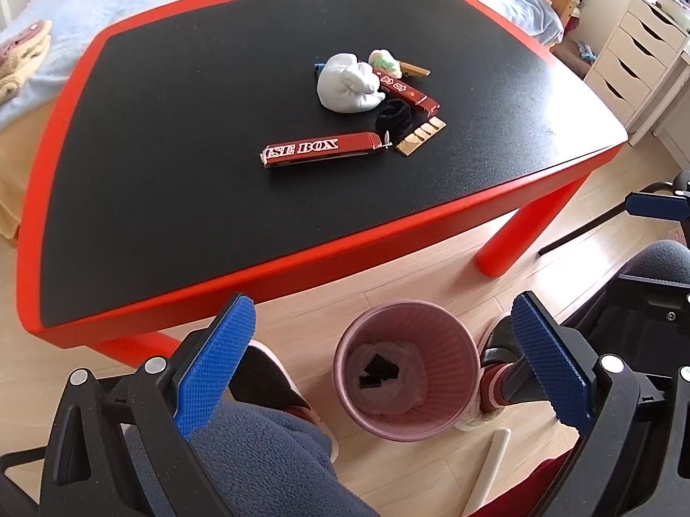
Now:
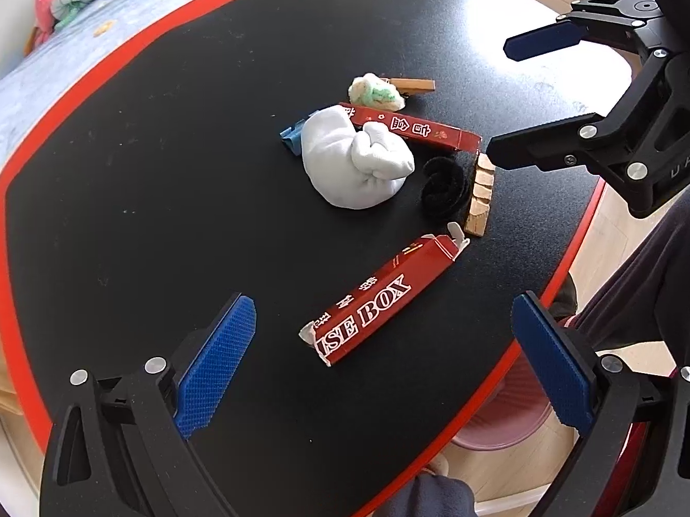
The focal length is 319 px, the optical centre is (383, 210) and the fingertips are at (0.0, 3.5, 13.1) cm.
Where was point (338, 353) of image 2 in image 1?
[274, 159]
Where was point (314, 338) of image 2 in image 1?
[266, 148]
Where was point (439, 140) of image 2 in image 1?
[408, 96]
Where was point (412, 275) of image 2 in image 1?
[342, 142]
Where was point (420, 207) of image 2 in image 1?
[375, 126]
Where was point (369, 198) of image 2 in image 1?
[343, 103]
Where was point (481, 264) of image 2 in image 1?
[397, 169]
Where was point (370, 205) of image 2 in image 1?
[344, 110]
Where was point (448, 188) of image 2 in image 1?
[394, 113]
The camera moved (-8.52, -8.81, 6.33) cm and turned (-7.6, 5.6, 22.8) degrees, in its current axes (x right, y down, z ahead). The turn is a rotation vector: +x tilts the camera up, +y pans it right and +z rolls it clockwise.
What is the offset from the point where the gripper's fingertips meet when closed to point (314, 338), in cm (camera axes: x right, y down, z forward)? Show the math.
In image 1: (266, 148)
Lens distortion: small
With the camera's turn undone = (266, 148) rotated by (7.6, -5.6, -22.8) degrees = (201, 161)
Parallax in y = 161 - 338 = -177 px
Pixels from centre = 161 - 210 = -49 px
Depth = (focal length * move down - pixels from centre * move ahead) / parallax = (319 * (-8.81) - (-49) * 6.33) / (-177) = (-2810.39 - (-310.17)) / (-177) = -2500.22 / (-177) = 14.1 cm
Right of the camera ≈ -3.3 cm
Down from the camera ≈ 6.1 cm
Offset = (right, down, depth) - fingertips = (-3.3, 6.1, 14.1) - (0.0, 3.5, 13.1) = (-3.3, 2.6, 1.0) cm
Between the fingers? no
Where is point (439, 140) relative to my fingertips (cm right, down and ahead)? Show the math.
In image 1: (408, 96)
Lens distortion: small
With the camera's turn undone = (408, 96) rotated by (7.6, -5.6, -22.8) degrees = (320, 52)
Parallax in x = 320 - 439 = -119 px
Pixels from centre = 320 - 383 = -63 px
Depth = (focal length * move right - pixels from centre * move ahead) / parallax = (319 * (-8.52) - (-63) * 6.33) / (-119) = (-2717.88 - (-398.79)) / (-119) = -2319.09 / (-119) = 19.5 cm
Right of the camera = (x - centre x) * depth / focal length = (439 - 383) * 19.5 / 319 = 3.4 cm
Down from the camera = (y - centre y) * depth / focal length = (140 - 210) * 19.5 / 319 = -4.3 cm
Offset = (right, down, depth) - fingertips = (3.4, -4.3, 19.5) - (0.0, 3.5, 13.1) = (3.4, -7.8, 6.4) cm
Between the fingers? no
